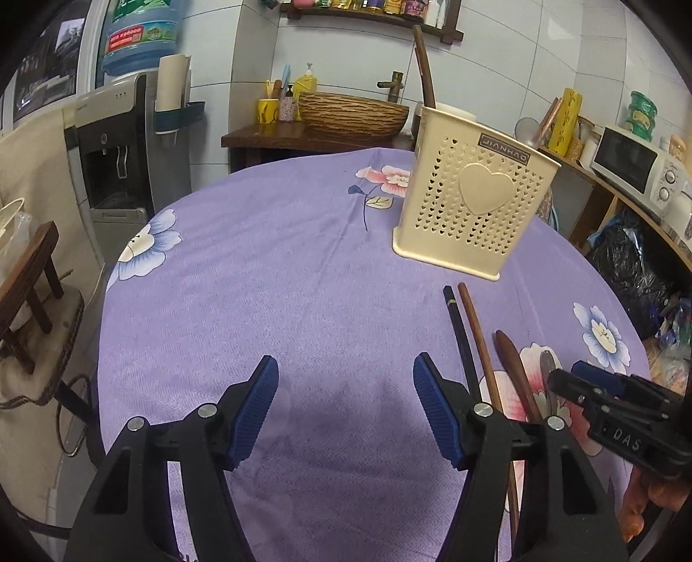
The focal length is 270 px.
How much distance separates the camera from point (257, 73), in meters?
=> 0.721
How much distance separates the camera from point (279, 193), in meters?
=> 0.341
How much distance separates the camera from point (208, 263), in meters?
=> 0.219
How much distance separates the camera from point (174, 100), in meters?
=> 0.445
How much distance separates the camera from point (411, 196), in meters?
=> 0.233
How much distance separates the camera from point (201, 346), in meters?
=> 0.160
